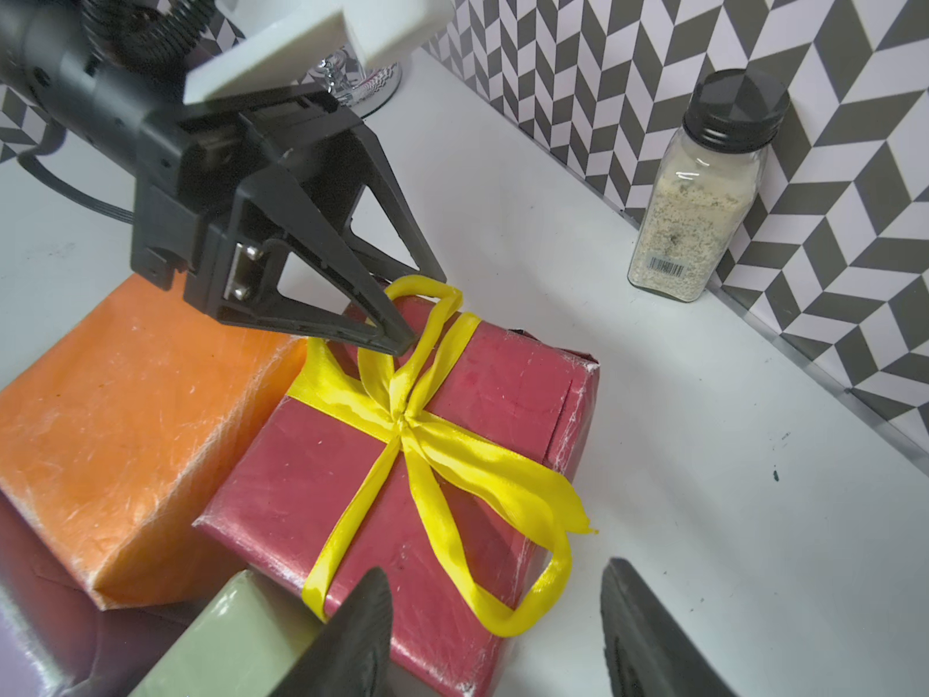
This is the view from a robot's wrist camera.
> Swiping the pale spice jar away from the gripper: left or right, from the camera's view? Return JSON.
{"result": "right"}
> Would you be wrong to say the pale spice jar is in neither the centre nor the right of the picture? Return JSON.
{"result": "yes"}
